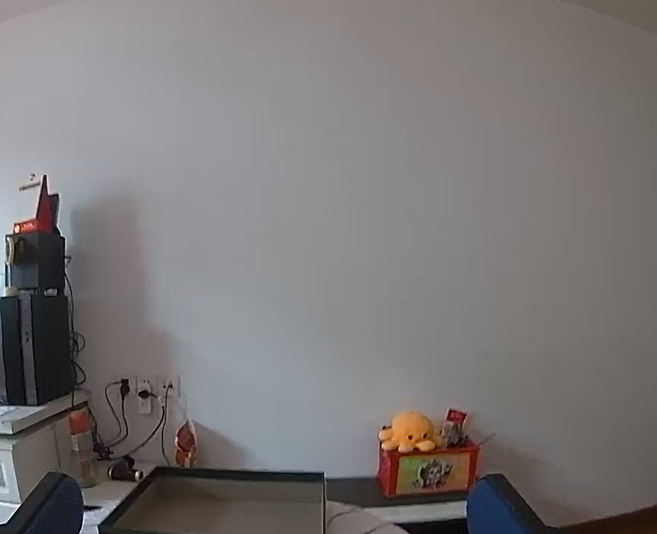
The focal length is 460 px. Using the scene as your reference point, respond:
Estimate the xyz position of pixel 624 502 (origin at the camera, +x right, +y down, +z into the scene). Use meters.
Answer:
(1.446, 1.003, 1.633)

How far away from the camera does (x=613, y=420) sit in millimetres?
1665

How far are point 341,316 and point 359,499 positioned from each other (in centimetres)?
63.3

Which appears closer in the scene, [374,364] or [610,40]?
[374,364]

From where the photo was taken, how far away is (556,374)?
5.465 ft

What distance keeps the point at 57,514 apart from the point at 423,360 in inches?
64.09

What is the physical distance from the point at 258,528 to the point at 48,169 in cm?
168.7

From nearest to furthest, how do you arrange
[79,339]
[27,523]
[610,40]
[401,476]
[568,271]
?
[27,523]
[401,476]
[79,339]
[568,271]
[610,40]

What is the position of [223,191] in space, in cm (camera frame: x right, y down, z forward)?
(-37.8, -28.4, 165.2)

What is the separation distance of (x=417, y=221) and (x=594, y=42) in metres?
1.49

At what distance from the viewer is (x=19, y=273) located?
4.202 feet

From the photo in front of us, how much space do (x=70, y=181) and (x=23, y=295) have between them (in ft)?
1.94

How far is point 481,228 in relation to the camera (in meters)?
1.71

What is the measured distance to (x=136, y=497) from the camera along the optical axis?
556 millimetres

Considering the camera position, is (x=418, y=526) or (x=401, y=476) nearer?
(x=418, y=526)

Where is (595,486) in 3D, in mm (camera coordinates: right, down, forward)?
(1225, 894, 1628)

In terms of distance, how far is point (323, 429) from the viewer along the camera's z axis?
5.155 ft

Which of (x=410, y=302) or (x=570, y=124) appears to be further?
(x=570, y=124)

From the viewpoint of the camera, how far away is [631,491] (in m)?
1.64

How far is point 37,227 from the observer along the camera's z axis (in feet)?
4.37

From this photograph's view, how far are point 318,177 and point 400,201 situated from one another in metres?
0.31

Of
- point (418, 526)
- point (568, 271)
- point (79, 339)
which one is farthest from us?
point (568, 271)

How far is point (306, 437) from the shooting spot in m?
1.56
